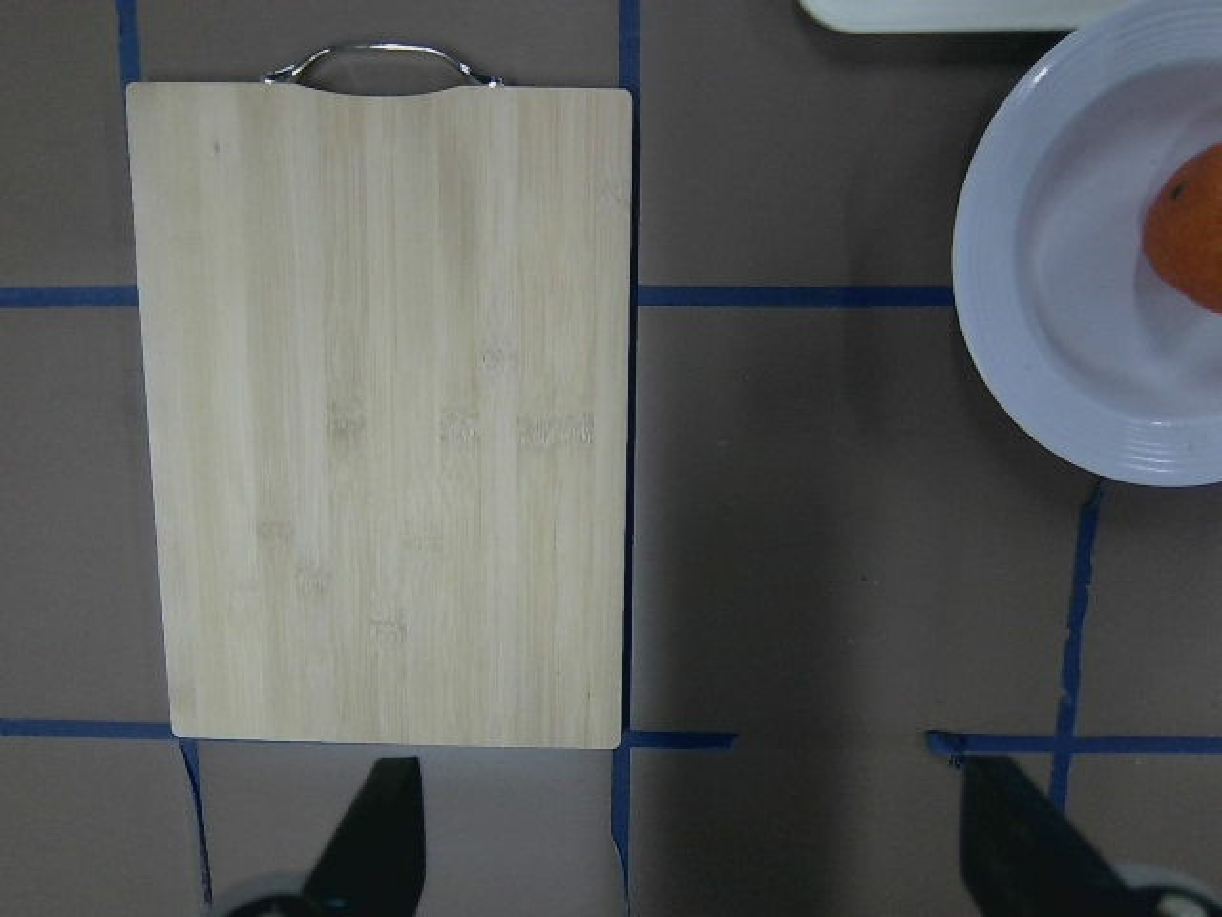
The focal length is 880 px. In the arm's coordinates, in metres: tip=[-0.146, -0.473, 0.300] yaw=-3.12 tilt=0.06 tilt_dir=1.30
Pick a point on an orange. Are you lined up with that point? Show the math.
Orange: pixel (1180, 234)
Going straight down, the gripper lands at: (651, 478)
Offset right in the picture ≈ 0.235 m
Offset up in the picture ≈ 0.115 m
Picture right, in the arm's axes = (cos(yaw), sin(yaw)) = (cos(-3.12), sin(-3.12)) = (-1.000, -0.022)
Picture up, in the arm's axes = (-sin(yaw), cos(yaw)) = (0.022, -1.000)
Move = offset right * picture right + offset up * picture up = 0.235 * (-1.000, -0.022) + 0.115 * (0.022, -1.000) = (-0.232, -0.120) m
Target = tip + move = (-0.146, -0.473) + (-0.232, -0.120) = (-0.378, -0.593) m
Distance to move = sqrt((-0.232)^2 + (-0.120)^2) = 0.261 m
Lined up (within 0.02 m)? 0.261 >= 0.02, so no
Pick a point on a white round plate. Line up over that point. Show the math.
White round plate: pixel (1089, 348)
Going straight down, the gripper lands at: (651, 478)
Offset right in the picture ≈ 0.214 m
Offset up in the picture ≈ 0.063 m
Picture right, in the arm's axes = (cos(yaw), sin(yaw)) = (cos(-3.12), sin(-3.12)) = (-1.000, -0.022)
Picture up, in the arm's axes = (-sin(yaw), cos(yaw)) = (0.022, -1.000)
Move = offset right * picture right + offset up * picture up = 0.214 * (-1.000, -0.022) + 0.063 * (0.022, -1.000) = (-0.213, -0.068) m
Target = tip + move = (-0.146, -0.473) + (-0.213, -0.068) = (-0.359, -0.541) m
Distance to move = sqrt((-0.213)^2 + (-0.068)^2) = 0.224 m
Lined up to begin with (within 0.02 m)? 0.224 >= 0.02, so no
